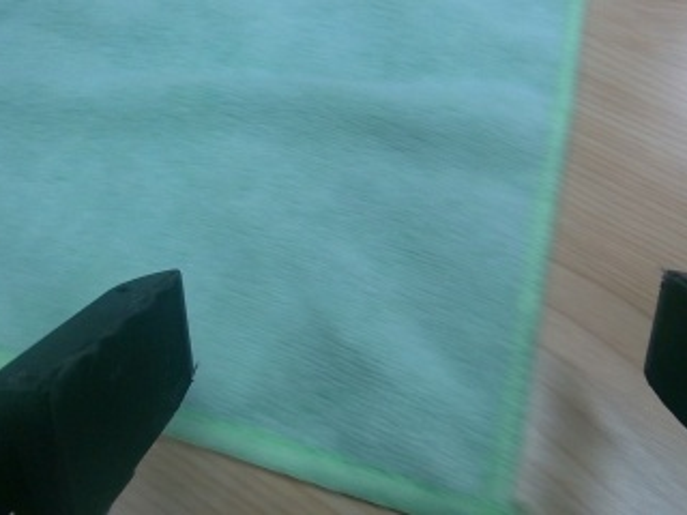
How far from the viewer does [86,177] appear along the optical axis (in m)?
0.156

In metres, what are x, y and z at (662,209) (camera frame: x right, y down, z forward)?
(0.096, -0.015, 0.133)

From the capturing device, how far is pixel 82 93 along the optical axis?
0.578ft

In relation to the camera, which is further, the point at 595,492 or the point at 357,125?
the point at 357,125

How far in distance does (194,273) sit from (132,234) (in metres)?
0.025

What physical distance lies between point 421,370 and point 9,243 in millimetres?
128

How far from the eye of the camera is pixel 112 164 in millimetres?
158

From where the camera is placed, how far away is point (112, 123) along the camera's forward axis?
6.59 inches

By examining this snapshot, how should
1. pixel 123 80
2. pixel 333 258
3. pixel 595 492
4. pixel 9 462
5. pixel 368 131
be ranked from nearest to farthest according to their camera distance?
pixel 9 462
pixel 595 492
pixel 333 258
pixel 368 131
pixel 123 80

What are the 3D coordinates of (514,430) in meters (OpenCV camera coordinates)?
(0.041, 0.041, 0.108)

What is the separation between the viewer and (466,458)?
0.106m

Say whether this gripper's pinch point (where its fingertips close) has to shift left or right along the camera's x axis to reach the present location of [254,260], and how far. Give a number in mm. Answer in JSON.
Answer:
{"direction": "left", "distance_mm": 42}

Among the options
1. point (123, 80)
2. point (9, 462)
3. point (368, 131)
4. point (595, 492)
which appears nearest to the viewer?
point (9, 462)

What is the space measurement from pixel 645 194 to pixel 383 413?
0.103m

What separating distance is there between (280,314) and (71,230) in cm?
7.2

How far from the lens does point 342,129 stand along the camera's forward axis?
15.7 cm

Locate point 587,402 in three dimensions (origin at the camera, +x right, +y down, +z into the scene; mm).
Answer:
(59, 35, 110)

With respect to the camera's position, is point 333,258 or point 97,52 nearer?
point 333,258

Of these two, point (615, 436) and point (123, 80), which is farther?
point (123, 80)

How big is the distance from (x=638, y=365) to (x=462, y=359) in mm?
44

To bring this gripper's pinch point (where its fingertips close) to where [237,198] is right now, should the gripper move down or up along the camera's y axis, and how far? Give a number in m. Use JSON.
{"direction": "up", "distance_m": 0.025}

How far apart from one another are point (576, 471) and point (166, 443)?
3.79 inches

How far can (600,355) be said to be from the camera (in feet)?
0.376

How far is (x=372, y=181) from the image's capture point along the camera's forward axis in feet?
0.480

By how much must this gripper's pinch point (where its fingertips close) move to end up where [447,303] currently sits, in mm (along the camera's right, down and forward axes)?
(12, 6, 13)

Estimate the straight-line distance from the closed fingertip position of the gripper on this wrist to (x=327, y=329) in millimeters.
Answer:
27

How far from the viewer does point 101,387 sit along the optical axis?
2.51 inches
